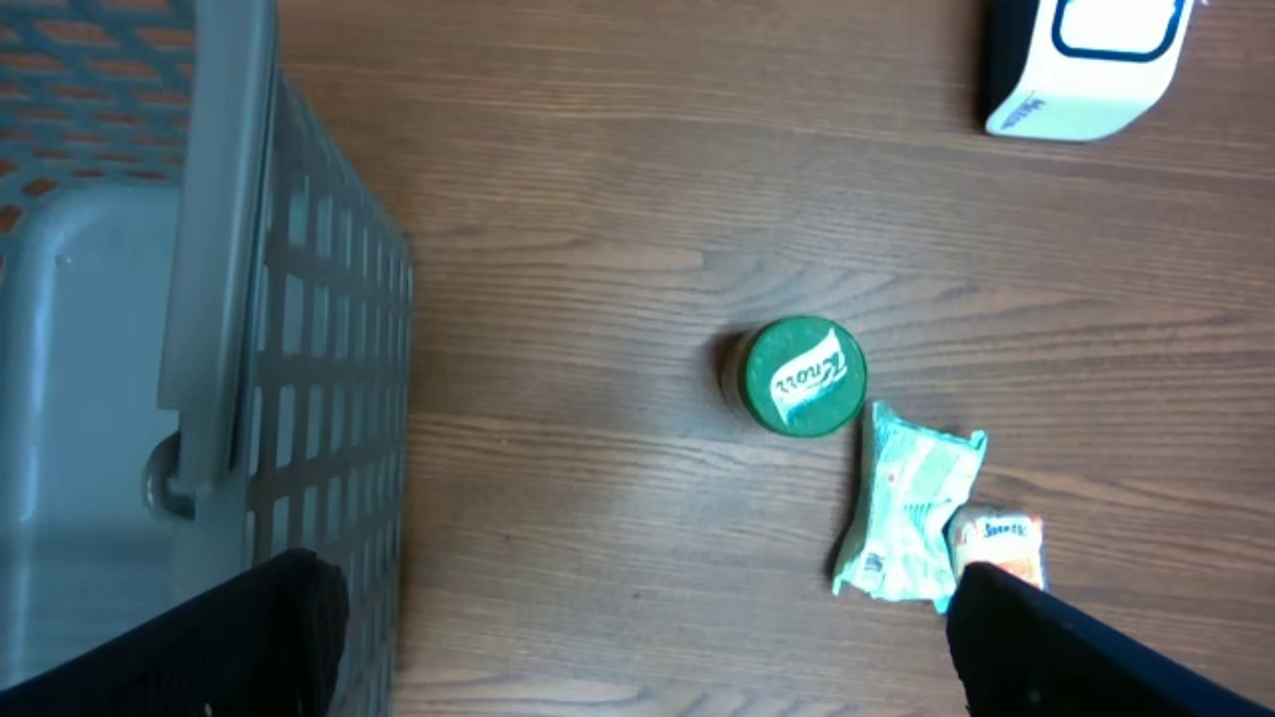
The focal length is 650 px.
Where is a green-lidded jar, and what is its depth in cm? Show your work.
Position in the image: (793, 377)
Edge pixels: (744, 406), (859, 348)
Span in the image = √((859 - 744)² + (406 - 348)²) = 129 px
Physical span ≈ 6.7 cm
Depth = focal length × physical span / span in the image = 650 × 6.7 / 129 = 33.8 cm
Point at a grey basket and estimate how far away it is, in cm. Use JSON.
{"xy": [206, 267], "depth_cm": 14.8}
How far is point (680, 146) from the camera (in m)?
0.43
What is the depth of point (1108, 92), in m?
0.38
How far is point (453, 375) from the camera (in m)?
0.42
